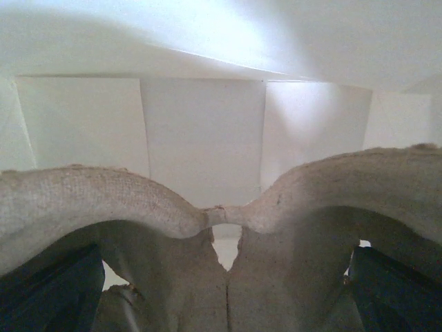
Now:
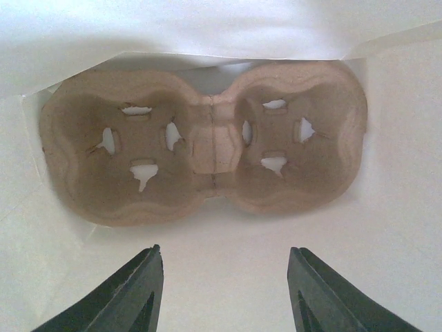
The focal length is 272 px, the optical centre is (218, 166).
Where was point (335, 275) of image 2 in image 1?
on the gripper
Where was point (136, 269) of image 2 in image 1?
on the gripper
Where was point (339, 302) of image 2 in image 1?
on the gripper
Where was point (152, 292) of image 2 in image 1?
on the gripper
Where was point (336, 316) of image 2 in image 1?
on the gripper
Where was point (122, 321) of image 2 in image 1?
on the gripper
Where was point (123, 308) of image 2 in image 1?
on the gripper
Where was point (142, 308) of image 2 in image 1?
on the gripper
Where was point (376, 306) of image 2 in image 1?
on the gripper
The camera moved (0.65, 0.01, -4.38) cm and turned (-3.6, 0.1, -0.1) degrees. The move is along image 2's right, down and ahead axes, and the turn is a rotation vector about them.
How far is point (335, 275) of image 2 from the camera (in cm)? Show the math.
Same point in image 1: it moves with the camera, so can't triangulate
Estimated depth ≈ 6.9 cm
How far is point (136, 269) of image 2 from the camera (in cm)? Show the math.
Same point in image 1: it moves with the camera, so can't triangulate
Estimated depth ≈ 7.4 cm
